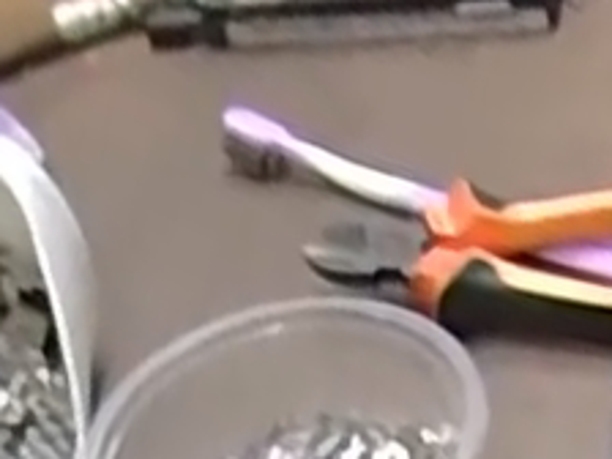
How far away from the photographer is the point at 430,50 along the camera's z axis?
26.59 inches

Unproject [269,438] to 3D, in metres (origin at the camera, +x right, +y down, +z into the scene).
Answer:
(-0.011, 0.062, 0.503)

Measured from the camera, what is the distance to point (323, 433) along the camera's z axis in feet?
1.619

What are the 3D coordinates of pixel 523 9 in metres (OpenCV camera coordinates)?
(0.086, -0.088, 0.662)

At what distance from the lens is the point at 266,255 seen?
62.5 cm

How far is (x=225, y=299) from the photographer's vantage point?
0.638 metres

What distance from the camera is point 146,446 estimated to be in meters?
0.503

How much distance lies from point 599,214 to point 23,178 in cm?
18.0

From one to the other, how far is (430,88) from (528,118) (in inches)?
1.73

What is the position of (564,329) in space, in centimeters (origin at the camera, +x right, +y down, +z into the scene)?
(8.1, 3.1, 52.0)

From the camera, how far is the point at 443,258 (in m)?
0.534

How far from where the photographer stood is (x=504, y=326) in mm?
529

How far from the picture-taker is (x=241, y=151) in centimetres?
62.6

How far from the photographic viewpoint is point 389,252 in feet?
1.800

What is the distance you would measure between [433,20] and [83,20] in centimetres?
15.3
